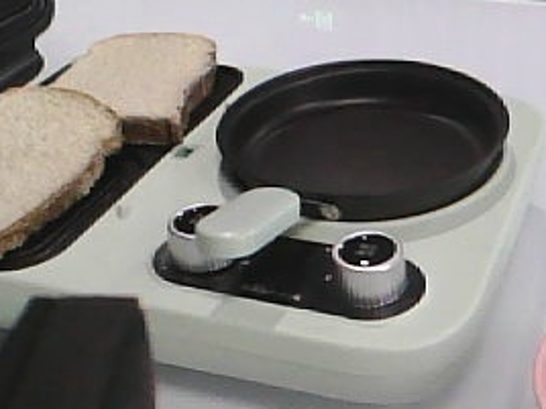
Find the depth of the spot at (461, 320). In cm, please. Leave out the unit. 43.2
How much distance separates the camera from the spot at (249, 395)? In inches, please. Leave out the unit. 19.4
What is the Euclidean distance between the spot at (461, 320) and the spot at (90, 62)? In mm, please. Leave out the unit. 351
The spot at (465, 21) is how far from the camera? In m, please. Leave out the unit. 0.875
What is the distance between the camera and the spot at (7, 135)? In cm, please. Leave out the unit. 57.6
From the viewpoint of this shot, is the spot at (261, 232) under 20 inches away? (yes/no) Yes.
